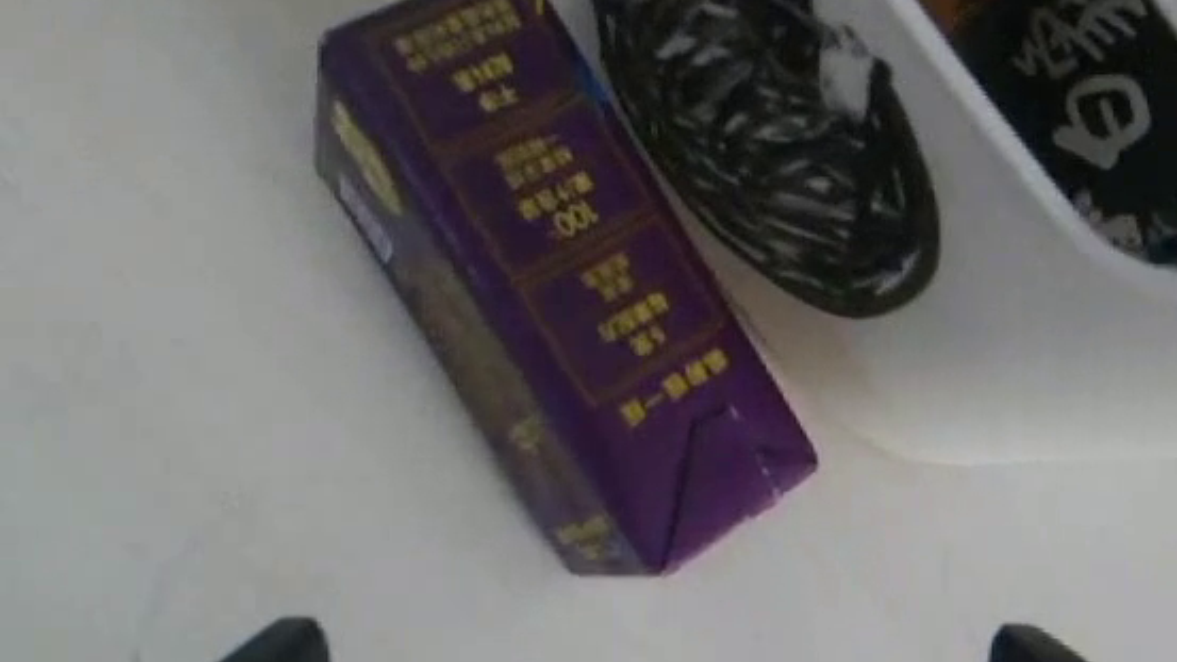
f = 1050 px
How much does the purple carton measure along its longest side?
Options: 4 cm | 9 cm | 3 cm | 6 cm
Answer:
9 cm
